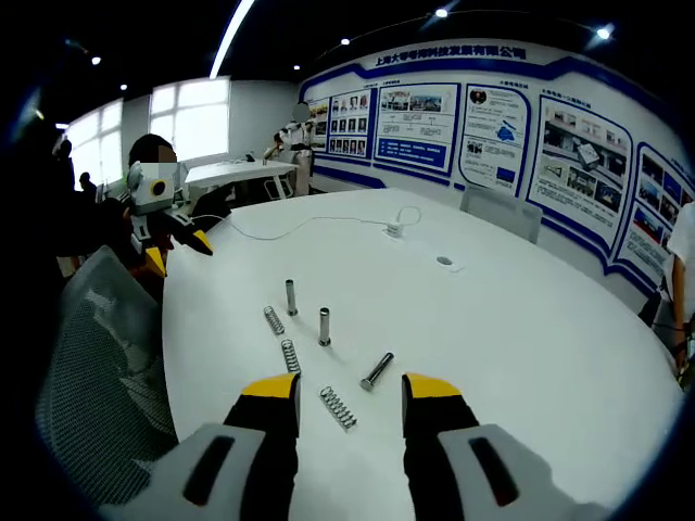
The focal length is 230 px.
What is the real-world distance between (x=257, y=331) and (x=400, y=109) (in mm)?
2856

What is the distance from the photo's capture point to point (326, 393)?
231 millimetres

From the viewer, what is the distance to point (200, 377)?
0.22m

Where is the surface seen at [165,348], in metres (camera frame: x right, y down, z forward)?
(-0.274, 0.117, 0.239)

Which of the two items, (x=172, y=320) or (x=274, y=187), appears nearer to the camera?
(x=172, y=320)

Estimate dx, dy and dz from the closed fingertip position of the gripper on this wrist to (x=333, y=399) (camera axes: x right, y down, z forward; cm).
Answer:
(-2.4, 8.4, 9.9)

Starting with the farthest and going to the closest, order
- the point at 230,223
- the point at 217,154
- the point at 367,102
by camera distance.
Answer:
1. the point at 217,154
2. the point at 367,102
3. the point at 230,223

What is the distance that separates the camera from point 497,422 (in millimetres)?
187

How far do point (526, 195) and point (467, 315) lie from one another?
186.2 cm

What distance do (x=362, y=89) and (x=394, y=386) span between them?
3.53 meters

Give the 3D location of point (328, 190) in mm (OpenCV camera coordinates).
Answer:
(-429, -1428, 3992)

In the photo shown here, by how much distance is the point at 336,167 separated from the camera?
3603 mm

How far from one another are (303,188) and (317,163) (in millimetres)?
1693

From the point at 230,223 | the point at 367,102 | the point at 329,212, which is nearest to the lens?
the point at 230,223

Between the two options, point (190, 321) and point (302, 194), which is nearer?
point (190, 321)

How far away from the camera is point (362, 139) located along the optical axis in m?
2.91

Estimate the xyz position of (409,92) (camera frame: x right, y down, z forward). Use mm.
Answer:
(665, -2029, 2006)

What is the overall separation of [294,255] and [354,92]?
3.36 meters

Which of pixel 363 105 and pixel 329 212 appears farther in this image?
pixel 363 105

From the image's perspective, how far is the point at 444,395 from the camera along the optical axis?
80 millimetres

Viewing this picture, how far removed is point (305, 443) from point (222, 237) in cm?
57.0

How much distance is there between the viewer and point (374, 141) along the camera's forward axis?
274.6 centimetres

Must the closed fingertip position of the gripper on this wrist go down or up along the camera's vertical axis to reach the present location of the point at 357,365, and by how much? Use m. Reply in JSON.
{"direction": "down", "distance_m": 0.059}

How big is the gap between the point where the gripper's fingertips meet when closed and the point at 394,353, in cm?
18.0

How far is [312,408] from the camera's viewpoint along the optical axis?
213 millimetres

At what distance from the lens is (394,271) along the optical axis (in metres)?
0.47

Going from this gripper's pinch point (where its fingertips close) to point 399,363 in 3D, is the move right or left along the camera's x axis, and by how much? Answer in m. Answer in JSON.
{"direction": "right", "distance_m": 0.057}
